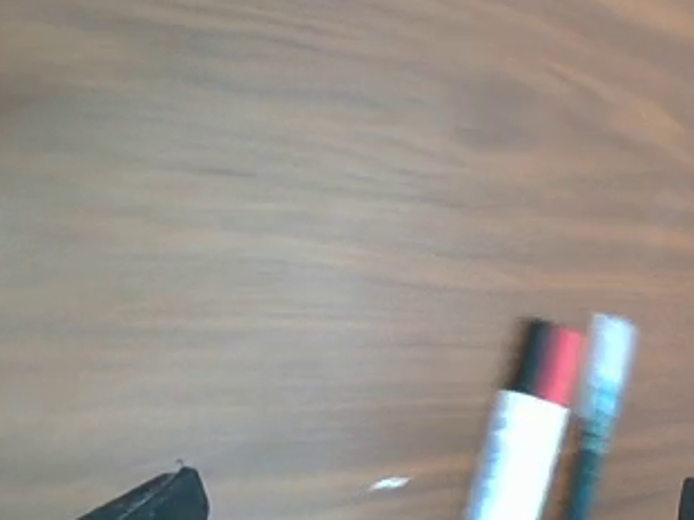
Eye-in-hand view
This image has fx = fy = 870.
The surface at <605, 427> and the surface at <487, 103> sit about 13.9 centimetres from each other.
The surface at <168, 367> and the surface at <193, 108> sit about 8.5 centimetres from each other.
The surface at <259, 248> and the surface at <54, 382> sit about 7.8 centimetres from each other.
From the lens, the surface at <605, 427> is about 34.4 centimetres away.
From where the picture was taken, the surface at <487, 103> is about 33.9 centimetres away.
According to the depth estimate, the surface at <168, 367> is 29.6 centimetres from the camera.
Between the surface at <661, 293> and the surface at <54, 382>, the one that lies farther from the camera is the surface at <661, 293>.
